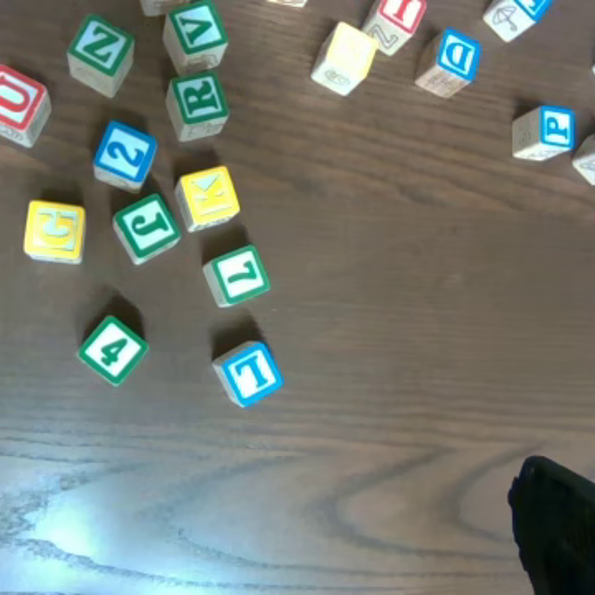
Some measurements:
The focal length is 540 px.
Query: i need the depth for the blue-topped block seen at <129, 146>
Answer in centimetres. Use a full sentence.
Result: The blue-topped block seen at <129, 146> lies at roughly 31 cm from the camera.
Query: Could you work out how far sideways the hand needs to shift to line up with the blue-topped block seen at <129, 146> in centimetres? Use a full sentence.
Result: To line the gripper up with the blue-topped block seen at <129, 146>, it needs to move 7 cm left.
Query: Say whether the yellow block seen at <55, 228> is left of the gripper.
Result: yes
